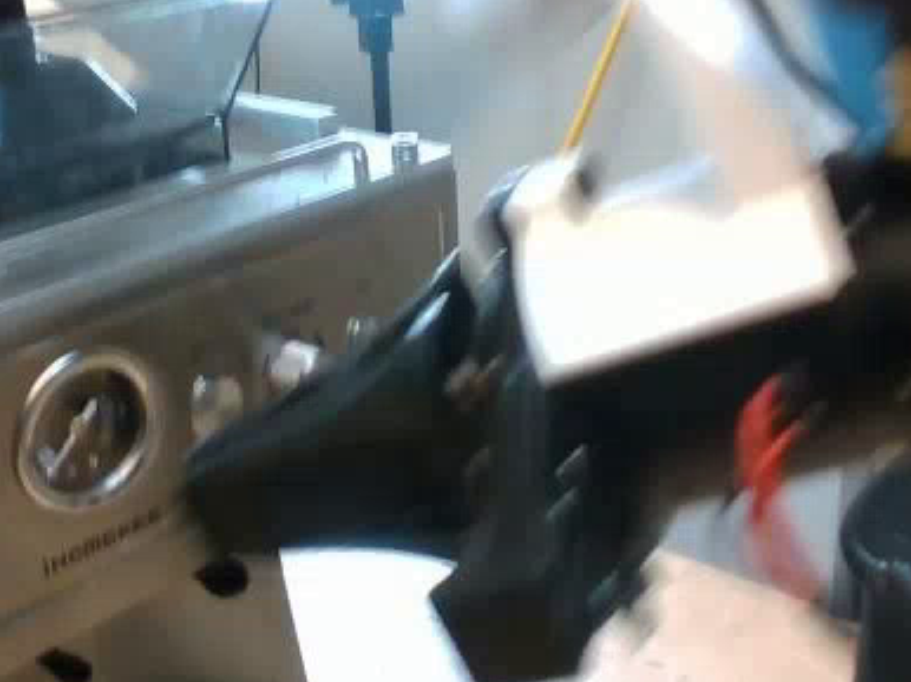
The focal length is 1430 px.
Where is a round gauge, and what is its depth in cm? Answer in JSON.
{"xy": [86, 418], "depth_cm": 37.7}
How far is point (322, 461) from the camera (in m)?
0.270
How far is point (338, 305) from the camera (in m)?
0.431
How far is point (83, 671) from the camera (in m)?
0.451
